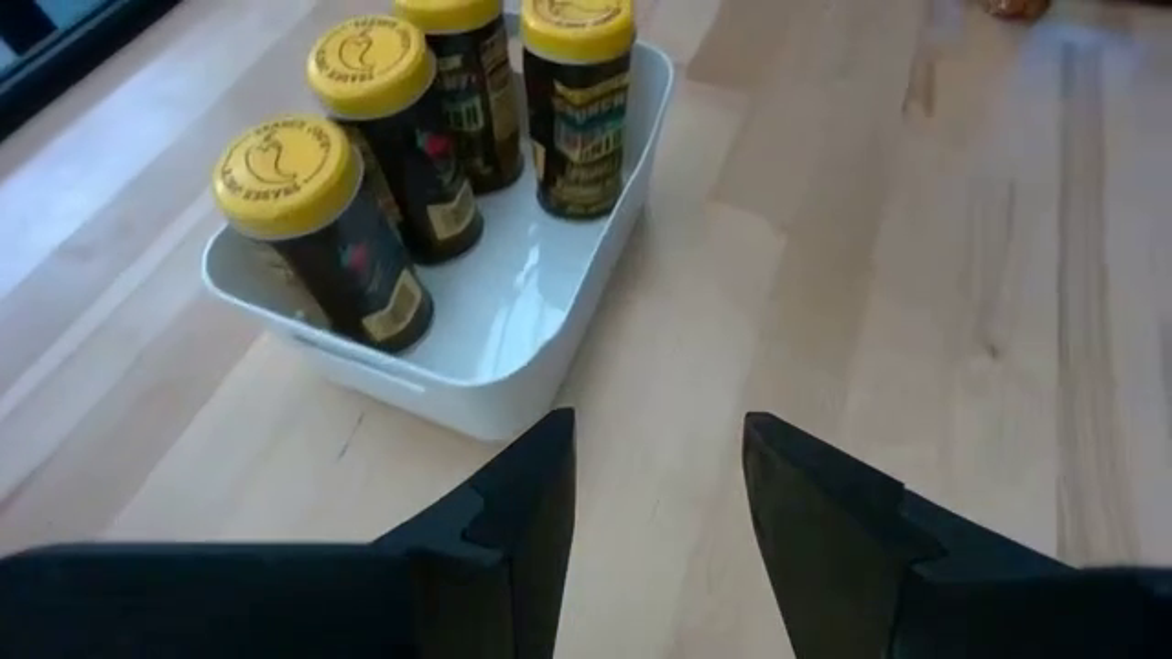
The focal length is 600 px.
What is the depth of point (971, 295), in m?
0.307
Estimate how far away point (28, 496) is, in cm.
25.9
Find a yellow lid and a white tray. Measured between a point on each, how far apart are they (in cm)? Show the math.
Yellow lid: pixel (286, 174), depth ~ 19.8 cm
White tray: pixel (466, 359), depth ~ 28.5 cm
Gap across the image ~ 7.8 cm
Depth gap = 28.5 - 19.8 = 8.7 cm
Straight-line distance = sqrt(gap across the image**2 + depth gap**2) = sqrt(7.8**2 + 8.7**2) = 11.7 cm
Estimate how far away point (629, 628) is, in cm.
23.1
